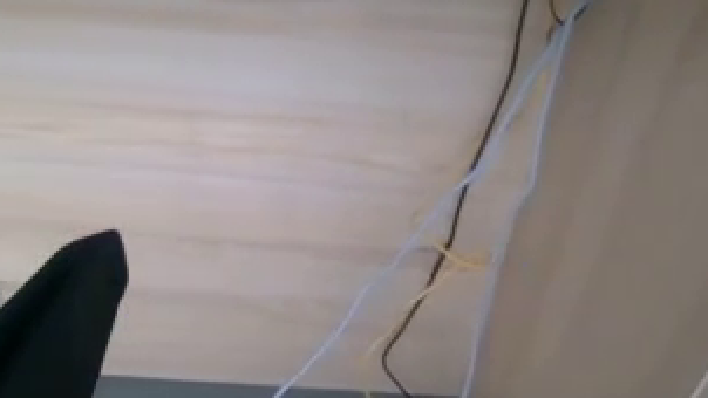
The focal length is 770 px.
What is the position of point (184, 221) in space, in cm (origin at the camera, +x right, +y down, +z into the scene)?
(-22.9, 3.4, 108.8)

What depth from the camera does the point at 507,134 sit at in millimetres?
955

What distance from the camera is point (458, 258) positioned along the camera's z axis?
3.588ft

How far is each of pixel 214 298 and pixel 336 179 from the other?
0.300 m

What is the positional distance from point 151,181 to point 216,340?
0.322 m

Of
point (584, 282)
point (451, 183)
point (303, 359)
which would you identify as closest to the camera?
point (584, 282)

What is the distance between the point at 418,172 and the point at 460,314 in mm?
269

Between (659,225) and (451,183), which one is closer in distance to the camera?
(659,225)

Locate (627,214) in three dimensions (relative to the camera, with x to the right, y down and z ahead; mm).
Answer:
(237, 15, 672)

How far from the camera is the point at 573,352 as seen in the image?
30.20 inches

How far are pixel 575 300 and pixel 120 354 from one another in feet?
2.643

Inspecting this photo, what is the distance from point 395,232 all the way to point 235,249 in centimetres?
22.8

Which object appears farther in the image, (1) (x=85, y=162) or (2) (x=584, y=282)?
(1) (x=85, y=162)

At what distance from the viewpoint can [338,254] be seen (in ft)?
3.653

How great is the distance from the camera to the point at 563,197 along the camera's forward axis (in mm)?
840

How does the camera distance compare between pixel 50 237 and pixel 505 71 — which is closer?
pixel 505 71

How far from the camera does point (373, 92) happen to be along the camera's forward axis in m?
0.947

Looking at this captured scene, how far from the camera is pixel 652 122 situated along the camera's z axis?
2.090 feet

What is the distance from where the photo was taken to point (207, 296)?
3.870 ft

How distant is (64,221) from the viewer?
43.05 inches

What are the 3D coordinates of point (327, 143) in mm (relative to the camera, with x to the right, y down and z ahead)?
(-30, -65, 997)

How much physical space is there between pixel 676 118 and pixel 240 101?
529mm

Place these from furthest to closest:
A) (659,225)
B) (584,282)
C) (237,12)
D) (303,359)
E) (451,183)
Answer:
1. (303,359)
2. (451,183)
3. (237,12)
4. (584,282)
5. (659,225)
